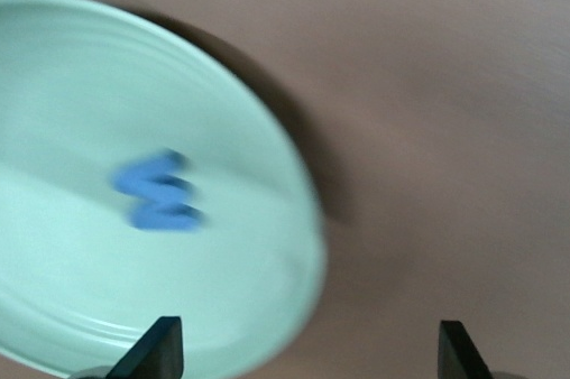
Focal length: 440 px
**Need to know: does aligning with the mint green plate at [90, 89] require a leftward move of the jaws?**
Yep

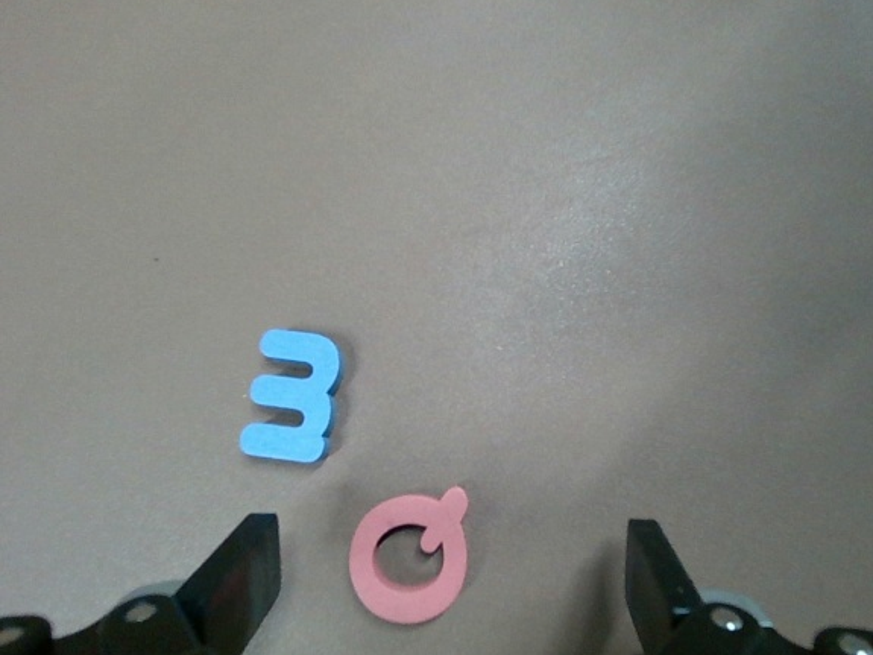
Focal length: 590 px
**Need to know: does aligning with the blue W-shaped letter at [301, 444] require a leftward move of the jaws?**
Yep

